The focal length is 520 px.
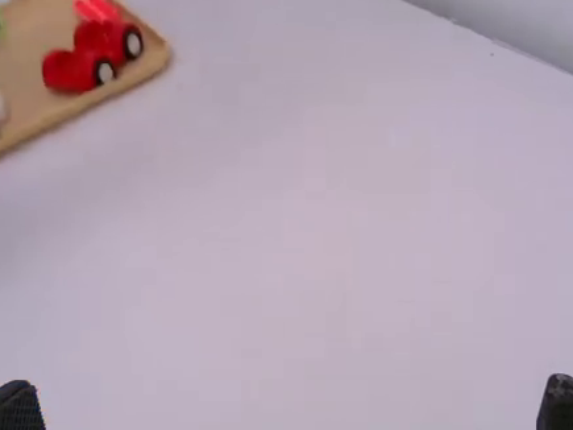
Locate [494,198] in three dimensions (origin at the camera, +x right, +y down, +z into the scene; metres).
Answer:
(0.129, -0.010, 0.321)

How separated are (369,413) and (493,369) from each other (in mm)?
65

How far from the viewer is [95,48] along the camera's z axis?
0.460 metres

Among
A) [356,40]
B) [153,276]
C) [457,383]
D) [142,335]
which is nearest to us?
[457,383]

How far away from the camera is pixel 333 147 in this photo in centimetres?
37.1

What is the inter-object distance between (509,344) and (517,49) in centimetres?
29.0

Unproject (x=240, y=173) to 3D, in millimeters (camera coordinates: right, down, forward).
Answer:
(-33, -29, 368)

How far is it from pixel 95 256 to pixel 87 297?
32 millimetres

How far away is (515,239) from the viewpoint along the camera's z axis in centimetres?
29.9

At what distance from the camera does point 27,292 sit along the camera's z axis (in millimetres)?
326

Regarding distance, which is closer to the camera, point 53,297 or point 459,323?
point 459,323

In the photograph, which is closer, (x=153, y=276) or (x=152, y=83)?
(x=153, y=276)

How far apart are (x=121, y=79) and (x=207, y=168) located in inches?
5.57

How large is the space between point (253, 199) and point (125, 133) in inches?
5.48

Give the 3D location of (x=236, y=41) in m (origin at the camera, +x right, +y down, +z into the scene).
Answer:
(-0.047, -0.163, 0.486)

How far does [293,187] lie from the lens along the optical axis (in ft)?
1.154

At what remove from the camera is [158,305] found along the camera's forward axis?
1.002 ft

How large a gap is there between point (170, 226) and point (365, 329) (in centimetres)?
14.8

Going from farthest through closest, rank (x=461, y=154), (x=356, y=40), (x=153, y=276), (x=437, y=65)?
(x=356, y=40)
(x=437, y=65)
(x=461, y=154)
(x=153, y=276)

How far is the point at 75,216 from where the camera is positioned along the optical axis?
0.365 meters

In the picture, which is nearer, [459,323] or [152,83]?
[459,323]

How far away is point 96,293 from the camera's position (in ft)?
1.044

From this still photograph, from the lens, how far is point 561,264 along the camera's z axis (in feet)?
0.931
